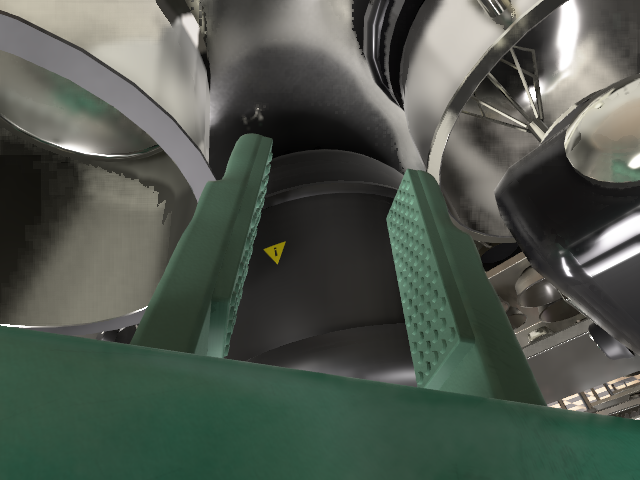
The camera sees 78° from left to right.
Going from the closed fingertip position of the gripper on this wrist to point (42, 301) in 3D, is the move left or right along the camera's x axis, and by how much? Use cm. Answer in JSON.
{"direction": "left", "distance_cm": 23.0}

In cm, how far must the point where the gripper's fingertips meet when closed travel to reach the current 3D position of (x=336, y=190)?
24.9

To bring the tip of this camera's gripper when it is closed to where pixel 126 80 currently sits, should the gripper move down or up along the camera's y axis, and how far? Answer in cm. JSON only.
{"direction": "up", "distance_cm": 4.5}

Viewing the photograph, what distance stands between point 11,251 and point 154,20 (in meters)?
0.228

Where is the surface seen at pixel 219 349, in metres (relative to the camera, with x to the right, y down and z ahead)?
(-0.021, 0.023, 0.081)

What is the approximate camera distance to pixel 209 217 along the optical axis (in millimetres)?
87

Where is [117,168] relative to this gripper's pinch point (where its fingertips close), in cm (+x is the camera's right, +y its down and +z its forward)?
(-23.0, -5.2, 29.2)

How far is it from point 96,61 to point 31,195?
275mm

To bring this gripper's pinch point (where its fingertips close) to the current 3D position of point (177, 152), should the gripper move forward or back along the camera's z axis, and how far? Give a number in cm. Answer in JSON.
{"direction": "forward", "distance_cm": 6.4}

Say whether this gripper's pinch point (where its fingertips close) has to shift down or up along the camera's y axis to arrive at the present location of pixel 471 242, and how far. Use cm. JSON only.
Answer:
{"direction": "down", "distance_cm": 2.8}

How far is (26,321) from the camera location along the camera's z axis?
30.4 centimetres

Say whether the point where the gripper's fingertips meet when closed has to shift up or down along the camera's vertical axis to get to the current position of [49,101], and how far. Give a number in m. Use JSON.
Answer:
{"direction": "up", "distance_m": 0.109}

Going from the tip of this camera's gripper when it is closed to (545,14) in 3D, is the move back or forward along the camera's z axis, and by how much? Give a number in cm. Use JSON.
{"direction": "forward", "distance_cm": 5.0}

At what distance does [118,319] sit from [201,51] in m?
0.235

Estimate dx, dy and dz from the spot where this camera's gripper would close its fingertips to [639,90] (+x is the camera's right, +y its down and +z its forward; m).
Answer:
(0.119, -0.031, 0.009)

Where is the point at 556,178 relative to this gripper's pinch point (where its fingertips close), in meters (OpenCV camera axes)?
(0.102, -0.001, 0.033)

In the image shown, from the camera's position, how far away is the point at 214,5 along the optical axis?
351 millimetres

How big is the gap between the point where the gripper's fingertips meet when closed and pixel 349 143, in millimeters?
360

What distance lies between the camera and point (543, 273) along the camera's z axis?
7.05 inches

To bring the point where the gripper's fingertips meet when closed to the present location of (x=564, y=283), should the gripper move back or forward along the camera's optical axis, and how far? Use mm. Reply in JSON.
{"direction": "forward", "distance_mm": 30}
